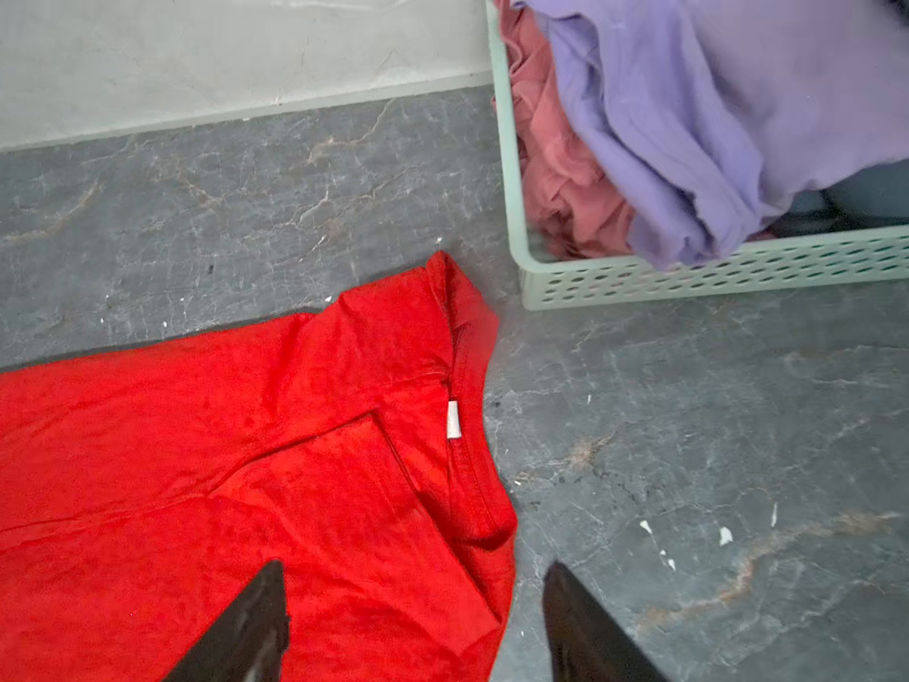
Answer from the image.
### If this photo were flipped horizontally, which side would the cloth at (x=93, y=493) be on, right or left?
right

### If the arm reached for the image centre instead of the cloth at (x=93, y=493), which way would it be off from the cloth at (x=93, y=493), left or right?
right

